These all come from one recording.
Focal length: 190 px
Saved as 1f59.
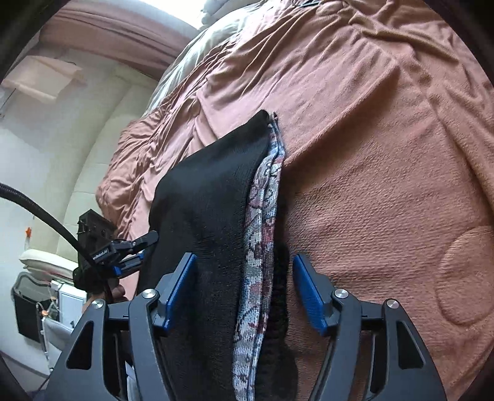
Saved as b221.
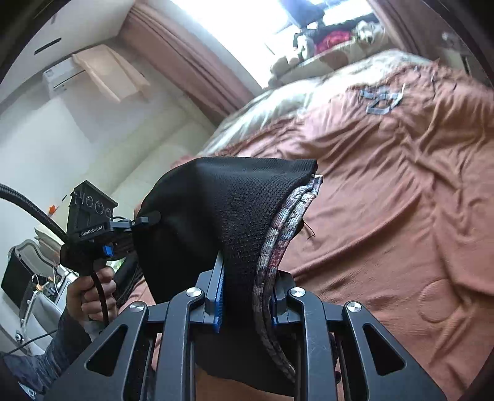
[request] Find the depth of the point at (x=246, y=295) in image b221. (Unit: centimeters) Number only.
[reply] 8.2
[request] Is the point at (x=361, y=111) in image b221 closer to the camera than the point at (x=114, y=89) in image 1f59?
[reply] Yes.
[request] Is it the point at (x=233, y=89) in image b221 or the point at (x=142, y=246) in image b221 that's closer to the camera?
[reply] point at (x=142, y=246) in image b221
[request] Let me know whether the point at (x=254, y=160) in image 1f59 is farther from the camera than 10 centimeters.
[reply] Yes.
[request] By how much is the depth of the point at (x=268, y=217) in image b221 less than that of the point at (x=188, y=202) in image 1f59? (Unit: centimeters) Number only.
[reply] 8.7
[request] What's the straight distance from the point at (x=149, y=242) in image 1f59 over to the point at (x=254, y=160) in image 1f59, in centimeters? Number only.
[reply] 16.2
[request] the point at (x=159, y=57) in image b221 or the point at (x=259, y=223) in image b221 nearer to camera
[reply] point at (x=259, y=223) in image b221
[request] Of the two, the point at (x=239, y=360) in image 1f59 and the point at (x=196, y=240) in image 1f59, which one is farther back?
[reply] point at (x=196, y=240) in image 1f59
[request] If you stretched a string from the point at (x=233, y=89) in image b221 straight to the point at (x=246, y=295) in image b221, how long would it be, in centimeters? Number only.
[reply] 170.4
